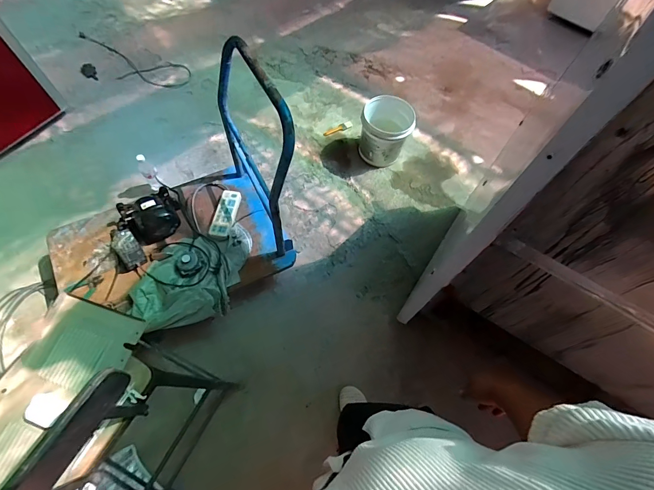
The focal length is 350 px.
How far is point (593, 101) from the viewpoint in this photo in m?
0.48

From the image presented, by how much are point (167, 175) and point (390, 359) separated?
4.332 ft

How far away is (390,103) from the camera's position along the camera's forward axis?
5.442 ft

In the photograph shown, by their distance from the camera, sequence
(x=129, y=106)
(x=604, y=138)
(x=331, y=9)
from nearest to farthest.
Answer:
(x=604, y=138)
(x=129, y=106)
(x=331, y=9)

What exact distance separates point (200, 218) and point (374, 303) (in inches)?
32.89

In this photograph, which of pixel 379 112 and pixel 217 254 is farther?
pixel 379 112

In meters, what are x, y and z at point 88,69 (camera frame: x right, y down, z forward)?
(-1.378, -1.015, 1.994)

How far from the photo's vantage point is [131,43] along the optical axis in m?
2.11

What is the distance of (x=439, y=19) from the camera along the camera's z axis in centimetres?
232.3

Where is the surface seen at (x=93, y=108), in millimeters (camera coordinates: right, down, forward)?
(-1274, -746, 1889)

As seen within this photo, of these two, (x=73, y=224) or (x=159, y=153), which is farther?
(x=159, y=153)

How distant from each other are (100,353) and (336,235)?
109.7 centimetres

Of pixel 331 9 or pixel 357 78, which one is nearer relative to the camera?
pixel 357 78

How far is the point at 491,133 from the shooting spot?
1.86 meters

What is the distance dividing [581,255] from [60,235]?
1.71 metres

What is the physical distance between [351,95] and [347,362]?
4.784 feet

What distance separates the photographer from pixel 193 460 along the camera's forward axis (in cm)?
121.6

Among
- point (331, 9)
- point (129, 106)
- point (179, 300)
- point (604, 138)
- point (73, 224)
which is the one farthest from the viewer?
point (331, 9)

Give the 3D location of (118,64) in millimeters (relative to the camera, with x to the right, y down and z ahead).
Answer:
(-1227, -1065, 2036)

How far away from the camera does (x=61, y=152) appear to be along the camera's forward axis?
182.1cm

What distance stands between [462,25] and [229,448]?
270.0cm

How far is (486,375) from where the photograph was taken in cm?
131.9

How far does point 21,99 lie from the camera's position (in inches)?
66.15
